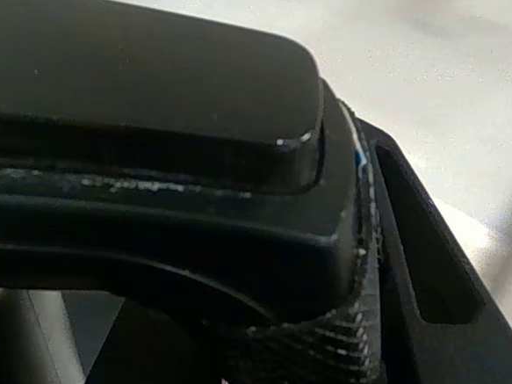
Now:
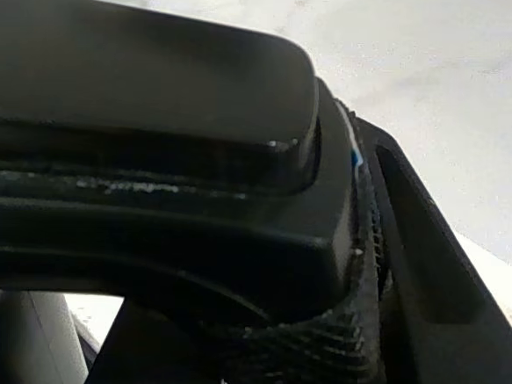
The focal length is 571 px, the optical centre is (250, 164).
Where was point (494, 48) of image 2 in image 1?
[372, 53]
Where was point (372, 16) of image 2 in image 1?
[309, 40]
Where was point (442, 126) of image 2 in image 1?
[352, 100]
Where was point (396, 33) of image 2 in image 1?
[323, 49]
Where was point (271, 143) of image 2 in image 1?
on the gripper
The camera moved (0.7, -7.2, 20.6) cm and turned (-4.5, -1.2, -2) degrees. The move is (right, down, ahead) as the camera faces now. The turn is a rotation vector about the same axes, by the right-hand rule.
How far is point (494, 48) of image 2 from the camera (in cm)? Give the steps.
Match in image 1: (372, 53)
Lens distortion: small
With the camera's turn undone = (372, 53) rotated by (4.5, 1.2, 2) degrees = (392, 10)
Disparity in x = 392 − 494 = -102 px
Pixels from centre = 392 − 250 = 142 px
Depth = (focal length × move right − pixels from centre × move ahead) ÷ disparity = (571 × 0.7 − 142 × 20.6) ÷ (-102) = (399.7 − 2925.2) ÷ (-102) = -2525.5 ÷ (-102) = 24.8 cm
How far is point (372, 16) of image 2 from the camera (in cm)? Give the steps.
Match in image 1: (309, 40)
Lens distortion: small
With the camera's turn undone = (309, 40) rotated by (4.5, 1.2, 2) degrees = (328, -6)
Disparity in x = 328 − 372 = -44 px
Pixels from centre = 328 − 250 = 78 px
Depth = (focal length × move right − pixels from centre × move ahead) ÷ disparity = (571 × 0.7 − 78 × 20.6) ÷ (-44) = (399.7 − 1606.8) ÷ (-44) = -1207.1 ÷ (-44) = 27.4 cm
